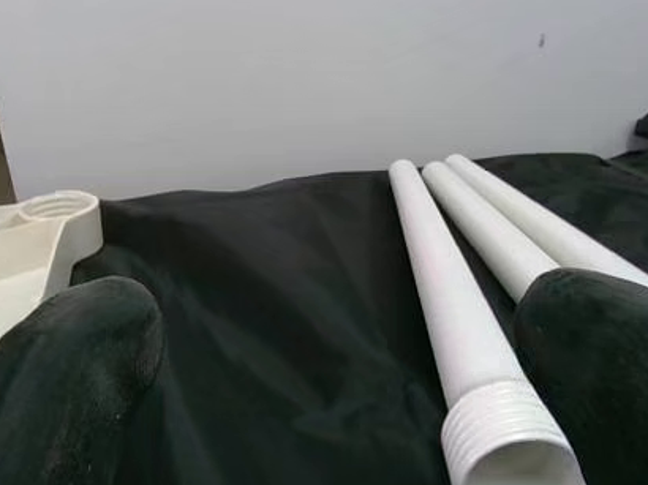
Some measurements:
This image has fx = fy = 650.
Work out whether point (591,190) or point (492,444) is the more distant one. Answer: point (591,190)
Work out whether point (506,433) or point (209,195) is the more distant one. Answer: point (209,195)
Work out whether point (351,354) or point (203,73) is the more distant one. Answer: point (203,73)
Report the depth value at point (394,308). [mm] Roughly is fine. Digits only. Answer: 389
